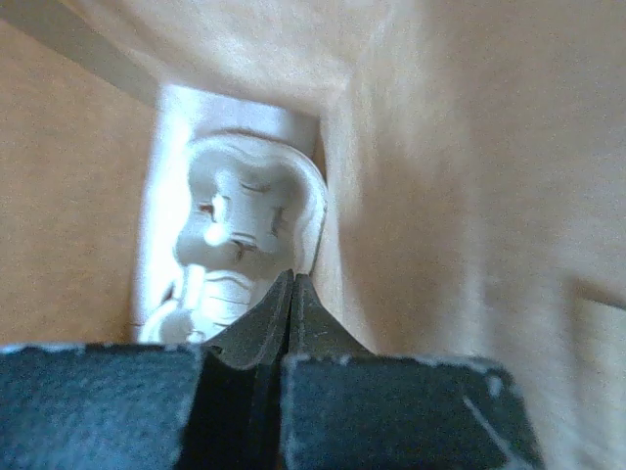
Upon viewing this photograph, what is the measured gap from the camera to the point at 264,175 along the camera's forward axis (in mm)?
262

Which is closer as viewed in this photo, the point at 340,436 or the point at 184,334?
the point at 340,436

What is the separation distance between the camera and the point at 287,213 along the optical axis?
26.9 cm

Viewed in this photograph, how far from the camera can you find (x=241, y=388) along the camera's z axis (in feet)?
0.148

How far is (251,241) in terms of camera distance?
26.2cm

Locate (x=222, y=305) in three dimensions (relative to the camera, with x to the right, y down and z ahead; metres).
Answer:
(-0.057, 0.043, 0.244)

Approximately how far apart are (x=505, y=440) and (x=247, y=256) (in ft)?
0.775

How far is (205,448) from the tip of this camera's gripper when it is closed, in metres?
0.110

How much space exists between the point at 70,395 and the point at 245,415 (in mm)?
27

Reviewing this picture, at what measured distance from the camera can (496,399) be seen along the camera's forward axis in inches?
1.24

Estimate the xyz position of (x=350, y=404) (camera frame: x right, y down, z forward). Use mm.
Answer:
(3, 14, 31)

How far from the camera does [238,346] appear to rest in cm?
7.9

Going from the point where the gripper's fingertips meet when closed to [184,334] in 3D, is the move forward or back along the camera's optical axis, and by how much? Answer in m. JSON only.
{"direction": "forward", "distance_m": 0.088}

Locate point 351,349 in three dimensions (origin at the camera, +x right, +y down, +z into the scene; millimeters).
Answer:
(8, 23, 79)

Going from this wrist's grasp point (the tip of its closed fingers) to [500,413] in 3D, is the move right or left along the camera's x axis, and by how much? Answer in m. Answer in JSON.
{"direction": "right", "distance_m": 0.021}

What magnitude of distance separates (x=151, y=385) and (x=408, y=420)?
0.022m

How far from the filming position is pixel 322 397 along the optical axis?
1.25 inches

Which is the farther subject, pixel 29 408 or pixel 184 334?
pixel 184 334

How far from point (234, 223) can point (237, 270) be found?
3.2cm

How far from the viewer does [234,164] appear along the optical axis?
0.257 metres

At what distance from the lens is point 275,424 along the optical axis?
64 mm

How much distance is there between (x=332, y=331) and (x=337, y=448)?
60 mm

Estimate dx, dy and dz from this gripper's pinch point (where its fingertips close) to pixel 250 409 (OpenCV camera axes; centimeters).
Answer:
(-0.2, 0.6, -9.7)

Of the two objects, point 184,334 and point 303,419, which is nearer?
point 303,419
